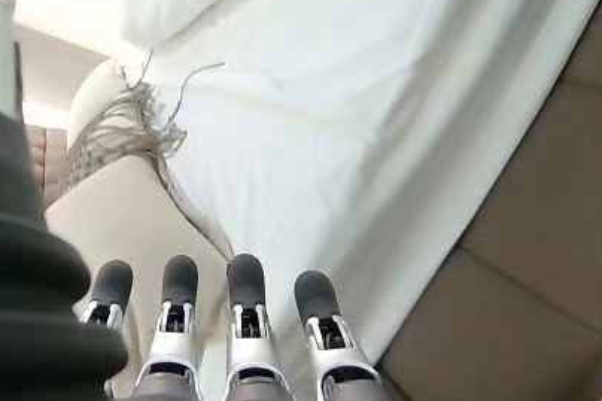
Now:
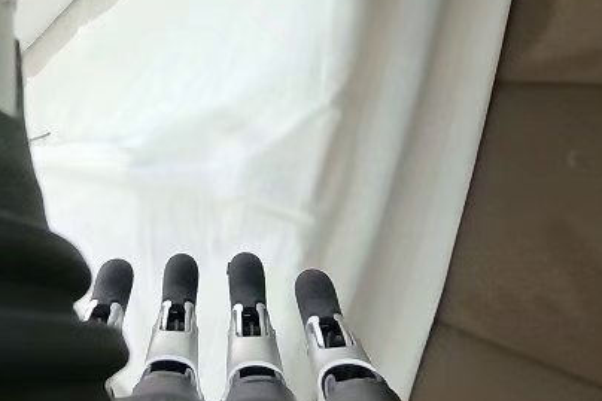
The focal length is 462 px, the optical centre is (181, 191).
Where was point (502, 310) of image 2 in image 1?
[504, 245]
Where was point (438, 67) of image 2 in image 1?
[510, 59]
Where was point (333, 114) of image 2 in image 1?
[410, 74]
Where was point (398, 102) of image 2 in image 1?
[466, 77]
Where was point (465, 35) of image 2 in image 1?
[542, 38]
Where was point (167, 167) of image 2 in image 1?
[296, 97]
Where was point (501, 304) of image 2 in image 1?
[505, 241]
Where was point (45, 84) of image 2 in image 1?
[232, 24]
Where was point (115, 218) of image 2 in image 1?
[252, 128]
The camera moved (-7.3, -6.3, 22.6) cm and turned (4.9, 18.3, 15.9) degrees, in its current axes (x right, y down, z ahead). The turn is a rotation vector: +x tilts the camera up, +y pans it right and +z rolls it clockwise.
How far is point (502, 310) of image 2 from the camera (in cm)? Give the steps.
Match in image 1: (504, 245)
Lens distortion: too large to triangulate
Estimated depth: about 38.3 cm
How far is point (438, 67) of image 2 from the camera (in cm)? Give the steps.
Match in image 1: (510, 59)
Lens distortion: too large to triangulate
Estimated depth: about 37.1 cm
